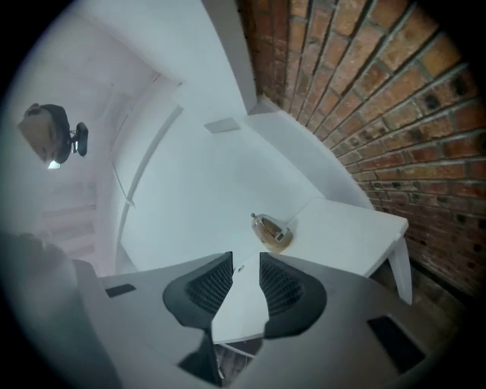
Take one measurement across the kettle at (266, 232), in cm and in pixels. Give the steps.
Actual span ≈ 12.9 cm
Edge pixels: (259, 240), (277, 222)
Span in the image = √((277 − 259)² + (240 − 222)²) = 25 px
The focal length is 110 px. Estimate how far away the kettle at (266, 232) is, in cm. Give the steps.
Distance from the camera = focal length × actual span ÷ span in the image = 110 × 12.9 ÷ 25 = 56.8 cm
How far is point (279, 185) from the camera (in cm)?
73.7
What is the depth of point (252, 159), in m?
0.766
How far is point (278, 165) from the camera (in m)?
0.729
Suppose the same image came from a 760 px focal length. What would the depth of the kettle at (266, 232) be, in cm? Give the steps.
Distance from the camera = focal length × actual span ÷ span in the image = 760 × 12.9 ÷ 25 = 392.2 cm
